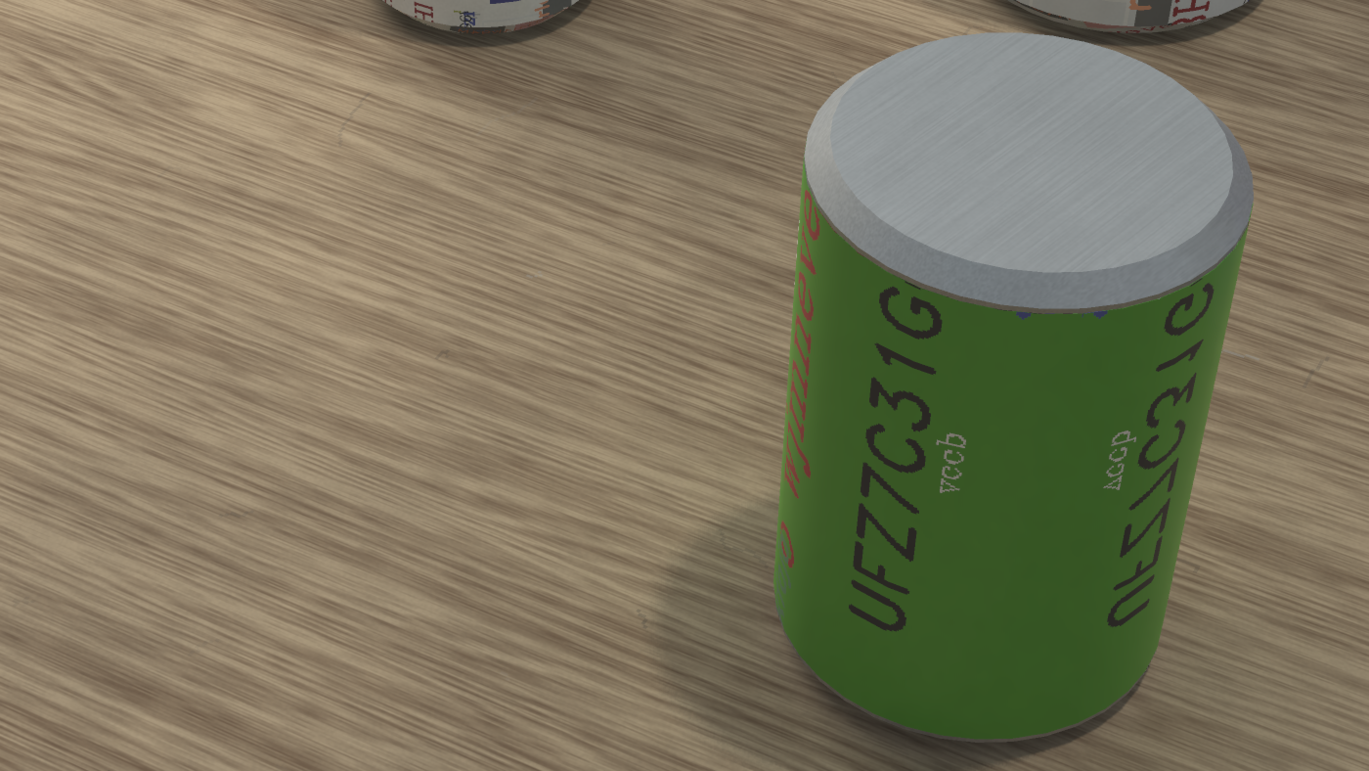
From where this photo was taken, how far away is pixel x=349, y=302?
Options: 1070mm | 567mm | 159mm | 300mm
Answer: 567mm
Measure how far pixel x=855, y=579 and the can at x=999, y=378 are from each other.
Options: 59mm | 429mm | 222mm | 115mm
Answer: 59mm
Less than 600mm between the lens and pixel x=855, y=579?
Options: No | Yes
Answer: Yes
